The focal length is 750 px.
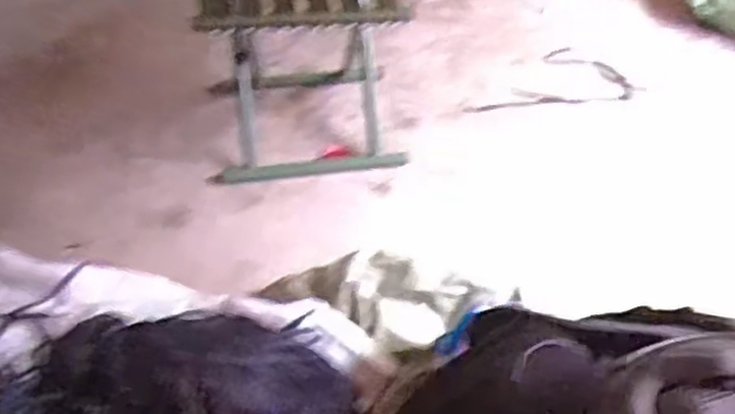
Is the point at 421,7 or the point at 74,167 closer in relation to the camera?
the point at 74,167

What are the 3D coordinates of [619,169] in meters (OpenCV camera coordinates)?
(0.447, -0.067, 1.279)

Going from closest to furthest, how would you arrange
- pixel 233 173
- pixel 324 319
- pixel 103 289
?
1. pixel 324 319
2. pixel 103 289
3. pixel 233 173

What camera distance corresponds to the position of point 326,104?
57.75 inches

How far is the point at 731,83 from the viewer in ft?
4.709

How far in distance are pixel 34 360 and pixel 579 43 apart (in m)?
1.184

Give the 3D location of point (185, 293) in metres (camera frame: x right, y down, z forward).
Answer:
(-0.261, 0.126, 1.129)

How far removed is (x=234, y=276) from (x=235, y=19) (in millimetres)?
382

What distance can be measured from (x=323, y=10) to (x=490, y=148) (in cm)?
44.3

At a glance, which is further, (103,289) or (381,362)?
(103,289)

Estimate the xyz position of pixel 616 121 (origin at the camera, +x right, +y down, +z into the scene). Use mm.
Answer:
(476, -164, 1379)

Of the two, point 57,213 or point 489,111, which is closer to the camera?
point 57,213

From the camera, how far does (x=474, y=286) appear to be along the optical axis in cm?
97.9

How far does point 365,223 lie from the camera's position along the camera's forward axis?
1.196 metres

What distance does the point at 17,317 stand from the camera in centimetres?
106.8

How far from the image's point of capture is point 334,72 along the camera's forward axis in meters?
1.467

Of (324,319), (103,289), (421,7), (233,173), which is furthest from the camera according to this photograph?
(421,7)

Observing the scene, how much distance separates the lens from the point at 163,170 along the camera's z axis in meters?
1.235

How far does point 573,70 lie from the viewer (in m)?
1.503

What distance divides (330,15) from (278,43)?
39.4cm

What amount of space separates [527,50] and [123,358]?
1.025 metres

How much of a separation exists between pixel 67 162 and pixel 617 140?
93.6 centimetres

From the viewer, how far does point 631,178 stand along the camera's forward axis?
126.9 centimetres
